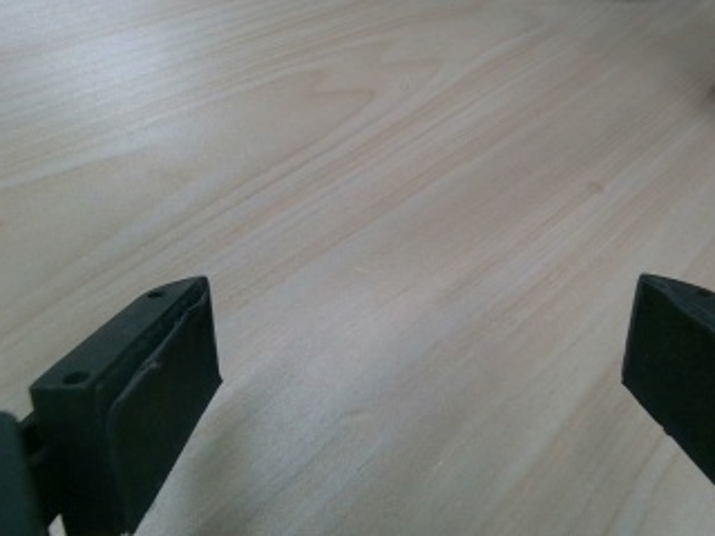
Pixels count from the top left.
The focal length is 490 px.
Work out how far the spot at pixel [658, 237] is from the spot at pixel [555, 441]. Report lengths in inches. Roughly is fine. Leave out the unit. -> 4
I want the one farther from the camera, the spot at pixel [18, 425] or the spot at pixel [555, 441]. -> spot at pixel [555, 441]
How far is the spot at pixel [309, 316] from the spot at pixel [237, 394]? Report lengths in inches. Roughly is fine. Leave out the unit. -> 1
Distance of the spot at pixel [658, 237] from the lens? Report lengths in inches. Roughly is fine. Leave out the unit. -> 7
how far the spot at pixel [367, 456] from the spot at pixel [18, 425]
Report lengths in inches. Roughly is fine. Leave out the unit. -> 3
